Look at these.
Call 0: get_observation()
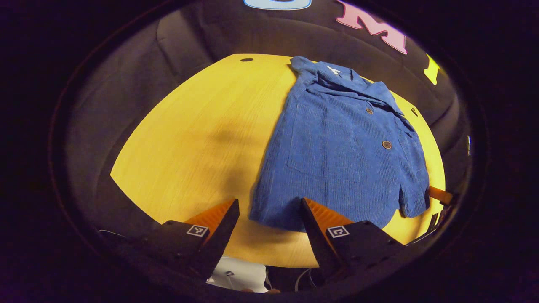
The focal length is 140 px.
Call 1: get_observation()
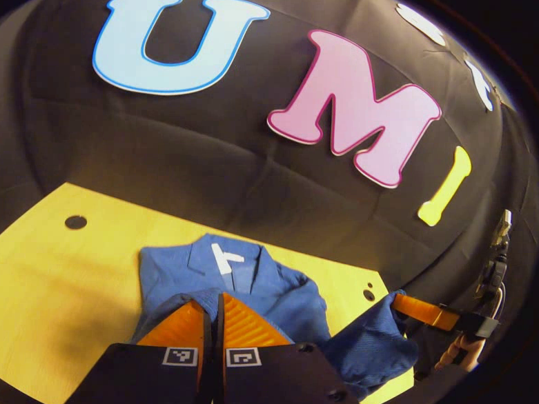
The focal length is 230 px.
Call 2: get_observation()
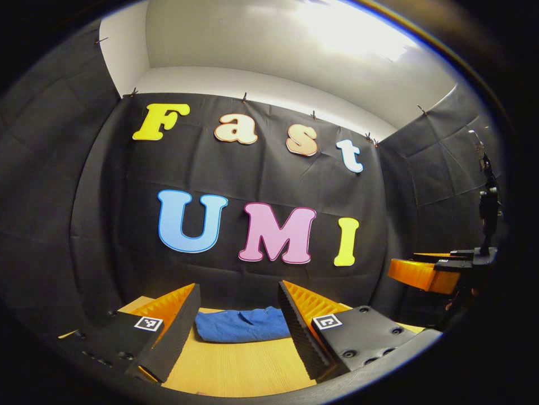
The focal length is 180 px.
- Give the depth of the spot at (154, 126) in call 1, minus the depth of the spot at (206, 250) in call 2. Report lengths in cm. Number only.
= -37.3
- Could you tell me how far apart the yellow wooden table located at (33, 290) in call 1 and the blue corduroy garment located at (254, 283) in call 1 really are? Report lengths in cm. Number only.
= 43.8
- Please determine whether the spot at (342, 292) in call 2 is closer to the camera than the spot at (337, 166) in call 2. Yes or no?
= yes
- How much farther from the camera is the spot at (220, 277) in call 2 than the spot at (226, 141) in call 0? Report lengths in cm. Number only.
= 54.5
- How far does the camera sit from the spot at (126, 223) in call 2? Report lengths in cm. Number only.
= 68.0
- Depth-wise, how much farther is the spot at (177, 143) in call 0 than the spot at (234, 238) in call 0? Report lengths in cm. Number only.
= 7.4
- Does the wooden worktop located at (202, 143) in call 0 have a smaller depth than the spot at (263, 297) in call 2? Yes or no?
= yes
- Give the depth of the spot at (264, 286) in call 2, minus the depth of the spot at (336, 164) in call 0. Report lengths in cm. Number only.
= 60.0
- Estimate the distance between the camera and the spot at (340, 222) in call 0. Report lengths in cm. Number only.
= 8.4
